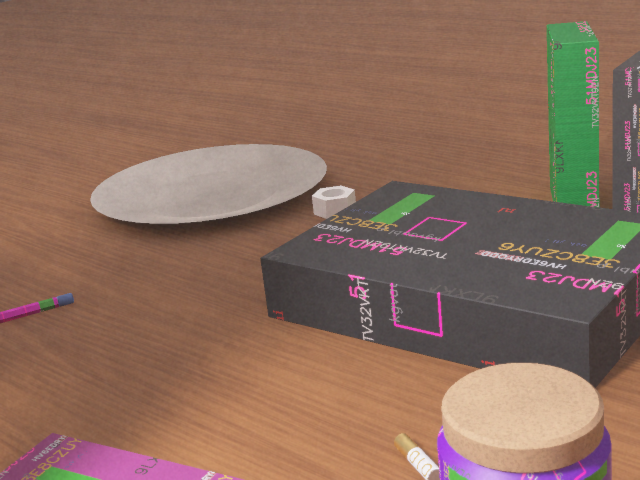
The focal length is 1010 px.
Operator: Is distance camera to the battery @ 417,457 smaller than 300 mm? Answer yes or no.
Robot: No.
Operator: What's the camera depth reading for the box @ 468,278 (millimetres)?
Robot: 722
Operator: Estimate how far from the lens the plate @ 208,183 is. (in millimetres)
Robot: 1152
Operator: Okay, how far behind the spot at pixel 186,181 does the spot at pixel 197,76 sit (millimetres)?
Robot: 554
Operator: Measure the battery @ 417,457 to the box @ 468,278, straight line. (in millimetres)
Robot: 166
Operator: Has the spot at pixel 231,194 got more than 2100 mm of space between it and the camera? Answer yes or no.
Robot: No.
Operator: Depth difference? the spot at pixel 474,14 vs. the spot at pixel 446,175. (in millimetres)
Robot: 886
